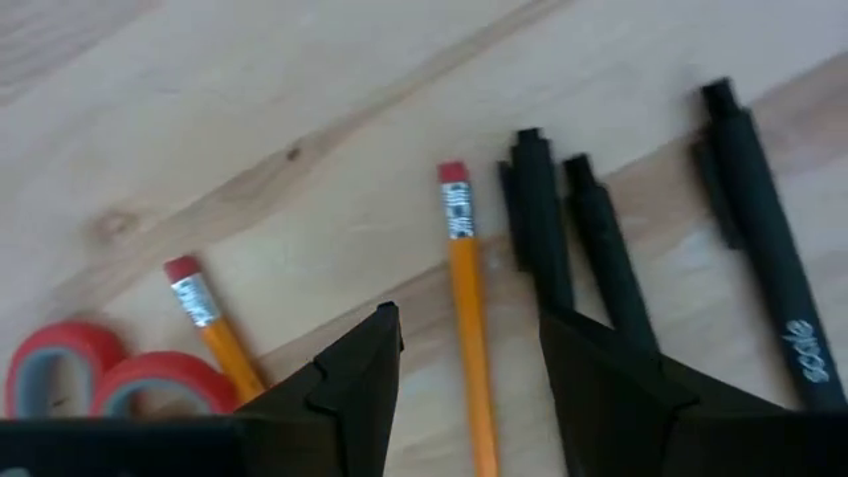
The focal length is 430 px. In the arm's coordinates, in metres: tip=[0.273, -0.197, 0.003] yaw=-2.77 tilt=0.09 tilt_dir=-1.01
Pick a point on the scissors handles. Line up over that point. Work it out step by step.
Scissors handles: pixel (98, 378)
Going straight down, the gripper lands at: (467, 317)
Gap right in the picture: about -0.097 m
Gap up in the picture: about -0.015 m
Picture right, in the arm's axes = (cos(yaw), sin(yaw)) = (cos(-2.77), sin(-2.77)) = (-0.932, -0.363)
Picture up, in the arm's axes = (-sin(yaw), cos(yaw)) = (0.363, -0.932)
Move = gap right * picture right + gap up * picture up = -0.097 * (-0.932, -0.363) + (-0.015) * (0.363, -0.932) = (0.085, 0.049) m
New position = tip + move = (0.273, -0.197) + (0.085, 0.049) = (0.358, -0.148) m
Distance to move = sqrt(0.085^2 + 0.049^2) = 0.098 m
Lined up before moving (within 0.02 m)? 0.098 >= 0.02, so no
